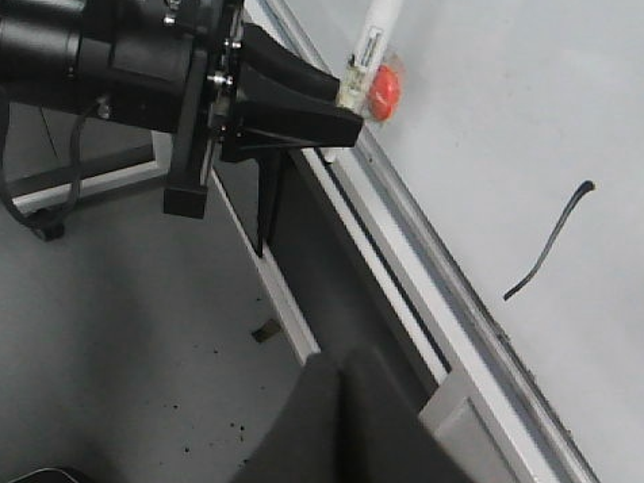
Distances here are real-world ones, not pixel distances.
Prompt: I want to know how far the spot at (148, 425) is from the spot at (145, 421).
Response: 9mm

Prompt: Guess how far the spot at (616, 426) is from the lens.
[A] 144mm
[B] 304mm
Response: B

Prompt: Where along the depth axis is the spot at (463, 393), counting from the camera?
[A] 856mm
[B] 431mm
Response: B

